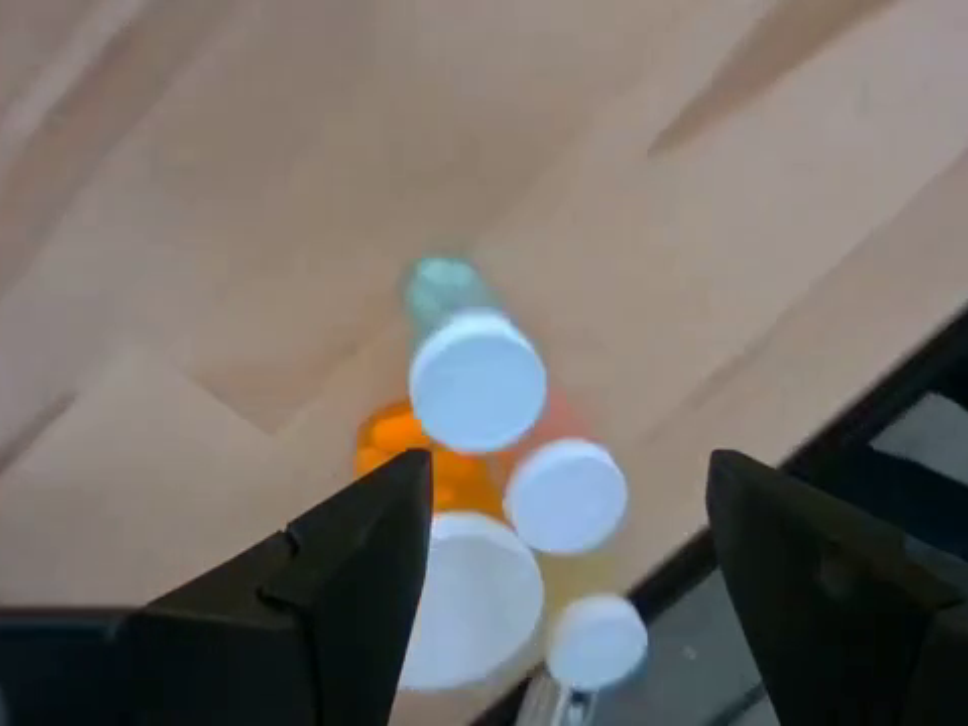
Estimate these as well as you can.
Relative to the gripper's fingertips, the white cap @ 474,364 is positioned 2 cm left, 1 cm up and 3 cm forward.
The approach depth from the fingertips to the bottle @ 474,628 is about 3 cm.
Aiming the tool tip at the bottle @ 474,628 without moving forward requires 2 cm left and 6 cm down.
